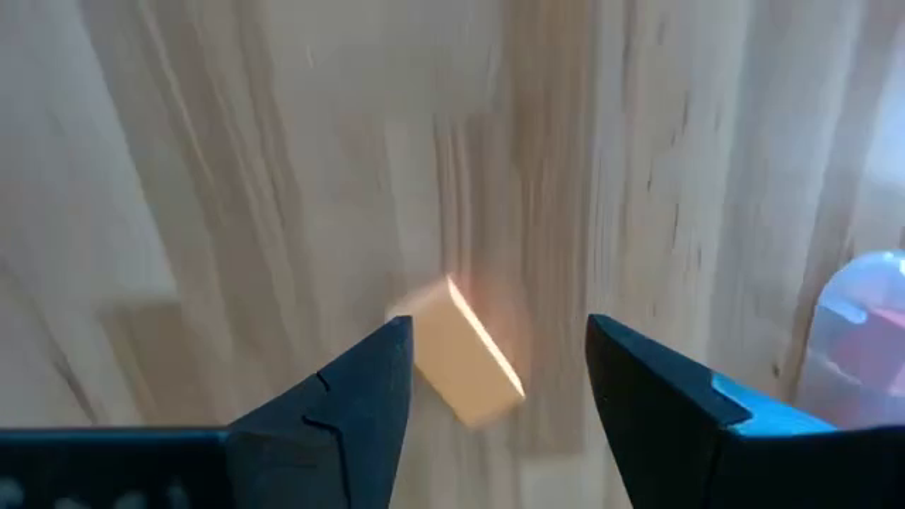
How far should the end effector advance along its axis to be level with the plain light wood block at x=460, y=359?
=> 65 millimeters
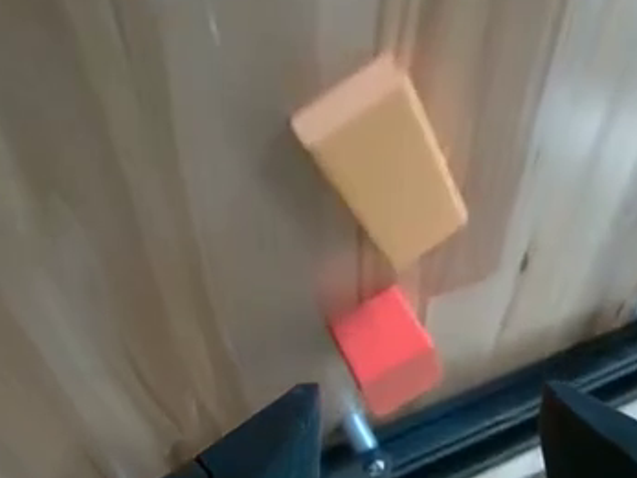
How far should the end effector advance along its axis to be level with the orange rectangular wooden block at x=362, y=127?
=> 61 millimeters
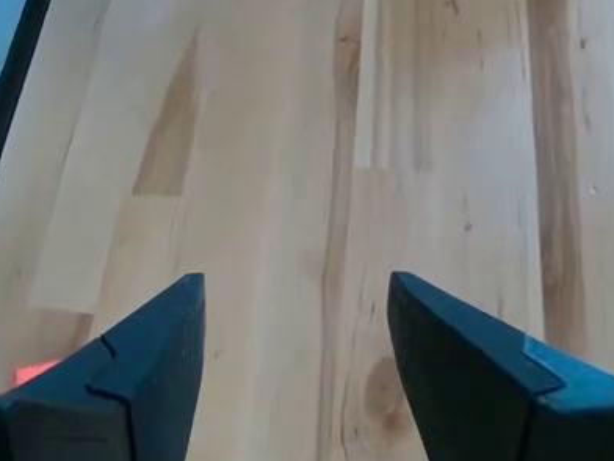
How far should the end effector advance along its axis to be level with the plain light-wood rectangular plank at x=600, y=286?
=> 98 millimeters
